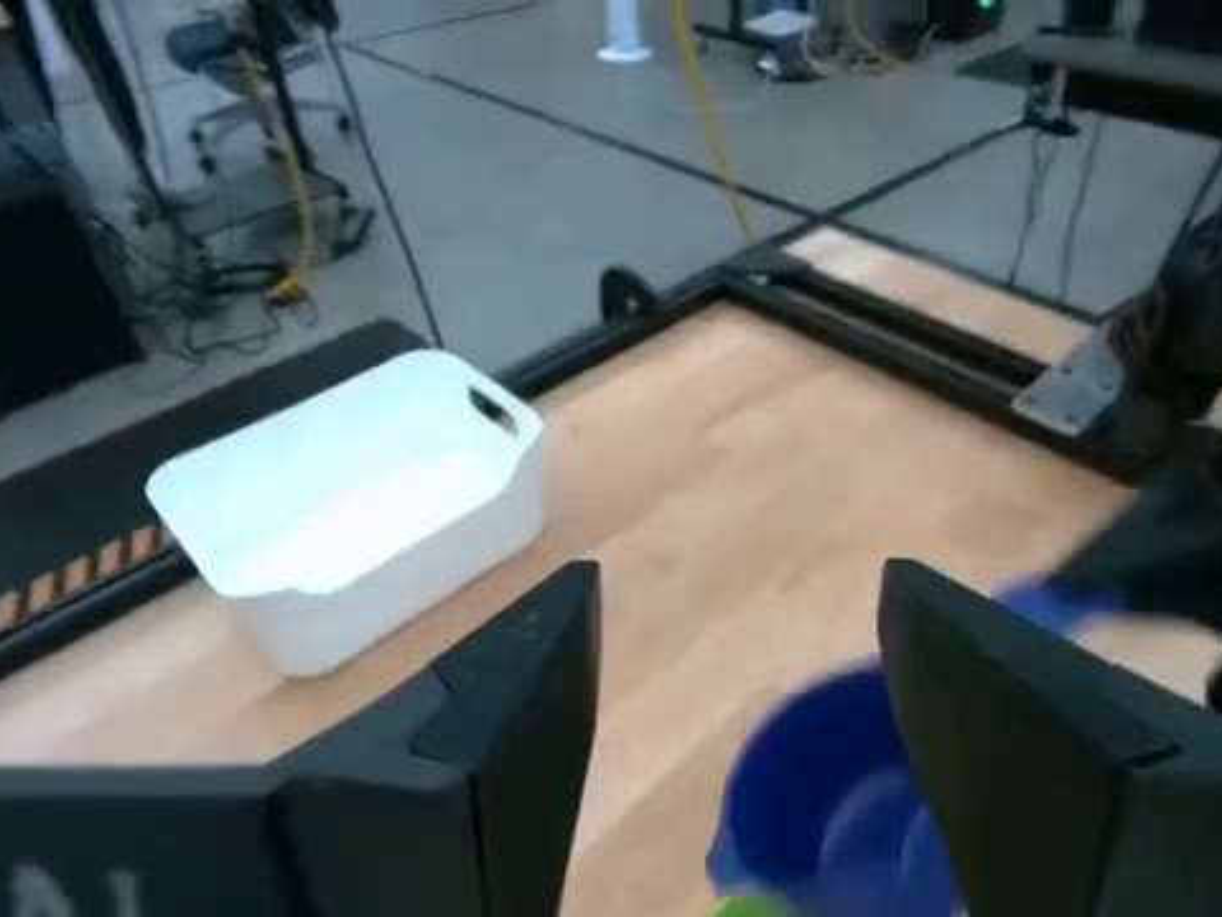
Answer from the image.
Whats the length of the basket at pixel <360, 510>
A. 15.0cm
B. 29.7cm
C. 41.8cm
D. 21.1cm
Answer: D
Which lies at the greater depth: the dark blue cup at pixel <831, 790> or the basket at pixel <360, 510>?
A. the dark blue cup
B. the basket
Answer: B
